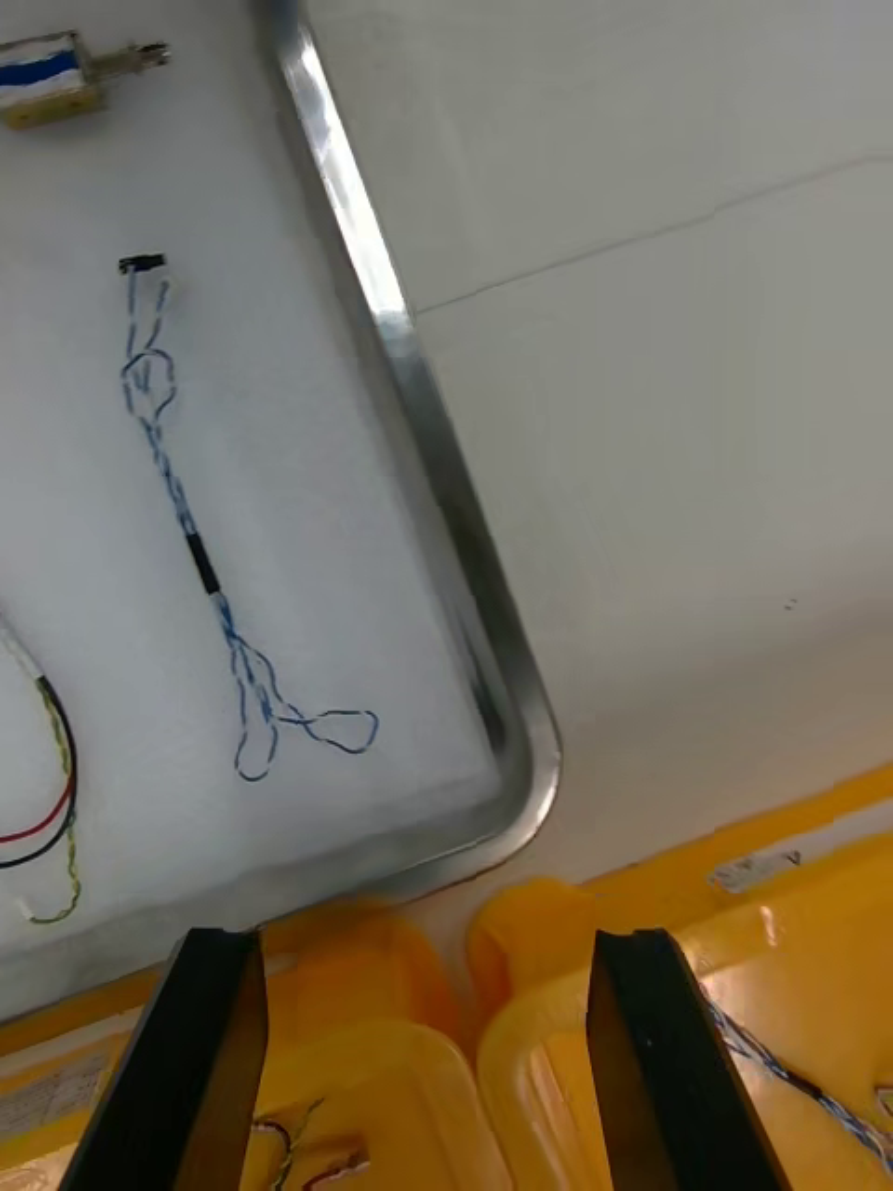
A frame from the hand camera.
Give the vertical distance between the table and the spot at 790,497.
It's 0 mm up.
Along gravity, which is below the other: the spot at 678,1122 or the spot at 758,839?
The spot at 758,839 is lower.
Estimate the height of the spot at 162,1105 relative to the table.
It's 181 mm up.
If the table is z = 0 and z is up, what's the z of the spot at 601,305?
It's 0 mm up.
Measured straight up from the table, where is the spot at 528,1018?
Its height is 66 mm.
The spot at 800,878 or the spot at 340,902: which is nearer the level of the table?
The spot at 340,902 is lower.
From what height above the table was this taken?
The camera is at 251 mm.
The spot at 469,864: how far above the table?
It's 34 mm up.
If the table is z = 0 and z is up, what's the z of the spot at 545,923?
Its height is 21 mm.
